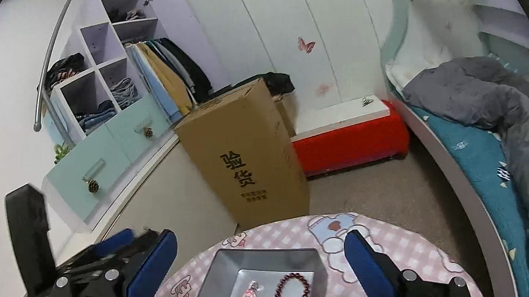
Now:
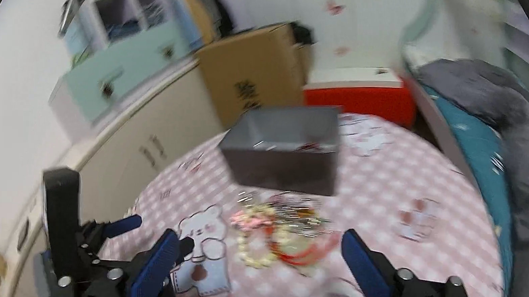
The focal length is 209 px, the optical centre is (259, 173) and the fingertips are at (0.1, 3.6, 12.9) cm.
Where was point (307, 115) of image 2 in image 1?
[282, 253]
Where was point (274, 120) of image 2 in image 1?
[248, 256]
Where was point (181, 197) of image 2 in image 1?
out of view
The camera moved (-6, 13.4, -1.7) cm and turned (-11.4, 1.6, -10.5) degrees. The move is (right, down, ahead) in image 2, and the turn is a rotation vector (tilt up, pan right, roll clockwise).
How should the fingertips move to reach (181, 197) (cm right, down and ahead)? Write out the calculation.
Match in image 1: out of view, so can't triangulate
Estimated depth ≈ 30.6 cm
Right of the camera ≈ -12.1 cm
Down from the camera ≈ 3.8 cm
Offset = (right, down, depth) − fingertips = (-12.1, 3.8, 30.6) − (0.1, 3.6, 12.9) = (-12.2, 0.2, 17.7) cm
Would closing now pinch that exact spot? no
